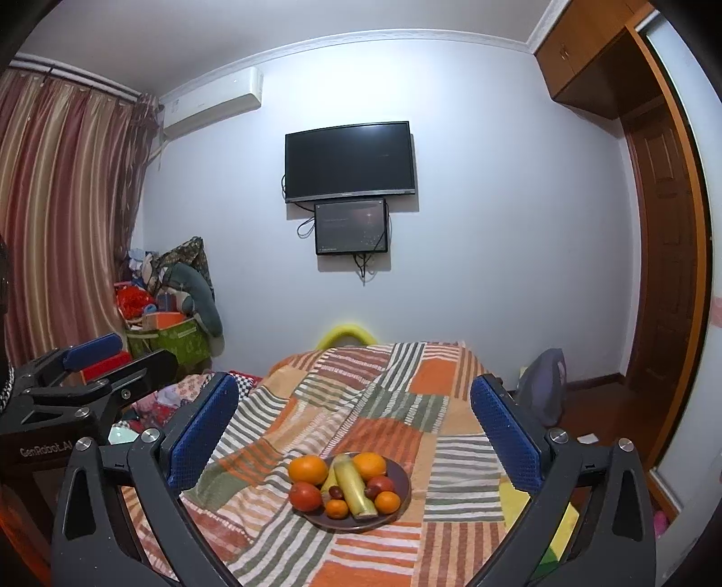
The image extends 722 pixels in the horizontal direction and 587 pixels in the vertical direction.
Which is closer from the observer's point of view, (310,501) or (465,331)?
(310,501)

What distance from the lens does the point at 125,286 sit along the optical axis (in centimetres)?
147.6

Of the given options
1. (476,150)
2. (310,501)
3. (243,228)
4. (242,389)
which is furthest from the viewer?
(243,228)

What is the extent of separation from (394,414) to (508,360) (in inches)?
48.97

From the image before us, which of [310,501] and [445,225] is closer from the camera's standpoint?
[310,501]

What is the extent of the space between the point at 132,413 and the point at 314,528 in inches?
38.28

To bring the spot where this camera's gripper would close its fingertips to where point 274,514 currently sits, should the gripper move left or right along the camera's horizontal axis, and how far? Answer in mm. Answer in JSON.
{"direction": "left", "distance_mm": 125}

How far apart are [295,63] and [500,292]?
199.3 cm

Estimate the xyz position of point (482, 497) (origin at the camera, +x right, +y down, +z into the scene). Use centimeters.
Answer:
(21.2, 32.7, 33.7)

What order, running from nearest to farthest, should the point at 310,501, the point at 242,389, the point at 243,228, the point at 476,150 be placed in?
1. the point at 310,501
2. the point at 242,389
3. the point at 476,150
4. the point at 243,228

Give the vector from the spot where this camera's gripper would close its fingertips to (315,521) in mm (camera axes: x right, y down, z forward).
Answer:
(-57, 288, 180)

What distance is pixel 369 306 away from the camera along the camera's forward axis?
62.02 inches

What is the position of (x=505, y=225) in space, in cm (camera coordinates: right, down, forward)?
(85.8, -41.9, 137.2)

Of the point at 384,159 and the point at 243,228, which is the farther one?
the point at 243,228

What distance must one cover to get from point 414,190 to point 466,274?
0.539 m

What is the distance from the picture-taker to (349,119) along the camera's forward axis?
1.402 meters

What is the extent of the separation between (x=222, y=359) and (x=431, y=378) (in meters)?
1.567

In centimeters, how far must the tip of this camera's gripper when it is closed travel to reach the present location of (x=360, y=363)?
71.2

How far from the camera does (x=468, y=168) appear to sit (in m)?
1.352

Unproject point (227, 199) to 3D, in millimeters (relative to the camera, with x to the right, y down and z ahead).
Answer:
(-813, -642, 1596)

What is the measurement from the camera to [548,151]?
1.230 metres

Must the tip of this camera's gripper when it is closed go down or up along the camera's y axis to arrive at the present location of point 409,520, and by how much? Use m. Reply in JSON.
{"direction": "down", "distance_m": 0.297}

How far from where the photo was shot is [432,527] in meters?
0.290

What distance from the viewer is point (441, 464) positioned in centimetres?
43.4

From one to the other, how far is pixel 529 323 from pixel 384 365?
114.5 cm

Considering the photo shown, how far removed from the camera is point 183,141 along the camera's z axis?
157.9 cm

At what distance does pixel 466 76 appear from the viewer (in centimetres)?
122.4
